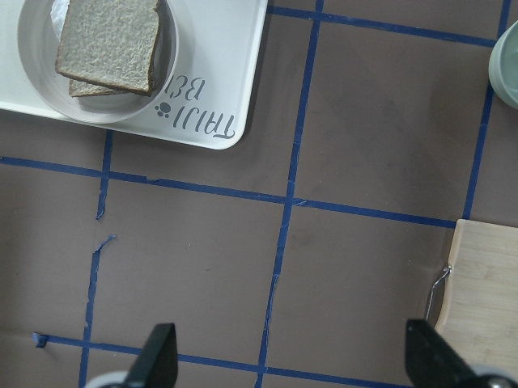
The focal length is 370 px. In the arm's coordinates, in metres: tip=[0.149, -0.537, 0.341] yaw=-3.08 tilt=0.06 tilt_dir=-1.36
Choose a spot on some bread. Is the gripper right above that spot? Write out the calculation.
Bread: at (107, 48)
Going straight down, the gripper lands at: (272, 227)
Error right in the picture: about -0.191 m
Error up in the picture: about 0.220 m
Picture right, in the arm's axes = (cos(yaw), sin(yaw)) = (cos(-3.08), sin(-3.08)) = (-0.998, -0.062)
Picture up, in the arm's axes = (-sin(yaw), cos(yaw)) = (0.062, -0.998)
Move = error right * picture right + error up * picture up = -0.191 * (-0.998, -0.062) + 0.220 * (0.062, -0.998) = (0.204, -0.208) m
New position = tip + move = (0.149, -0.537) + (0.204, -0.208) = (0.353, -0.745) m
Distance to move = sqrt(0.204^2 + (-0.208)^2) = 0.291 m
Lined up (within 0.02 m)? 0.291 >= 0.02, so no
